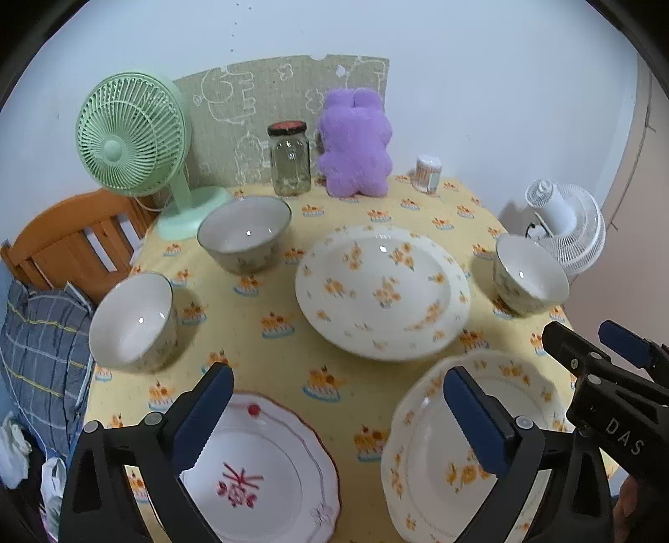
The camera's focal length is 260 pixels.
In image terms, the vertical direction the green fan must move to reach the larger flowered plate at (x=381, y=293) is down.
direction to move the purple plush toy to reach the green fan, left or right: left
The larger flowered plate at (x=381, y=293) is placed, relative to the green fan, to the right in this shot.
versus the purple plush toy, the green fan in camera depth: closer
The vertical direction in the picture that takes the purple plush toy to the larger flowered plate at (x=381, y=293) is down.
